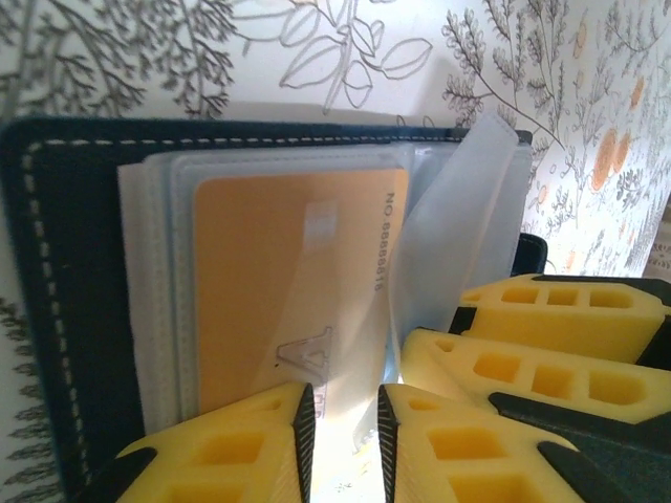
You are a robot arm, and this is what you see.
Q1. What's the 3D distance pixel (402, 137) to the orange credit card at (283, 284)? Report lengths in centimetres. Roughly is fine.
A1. 5 cm.

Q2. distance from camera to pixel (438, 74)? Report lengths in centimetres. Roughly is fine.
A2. 11 cm.

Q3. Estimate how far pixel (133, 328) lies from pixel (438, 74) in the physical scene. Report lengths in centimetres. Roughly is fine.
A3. 10 cm.

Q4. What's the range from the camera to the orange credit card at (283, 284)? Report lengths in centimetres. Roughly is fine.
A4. 8 cm.

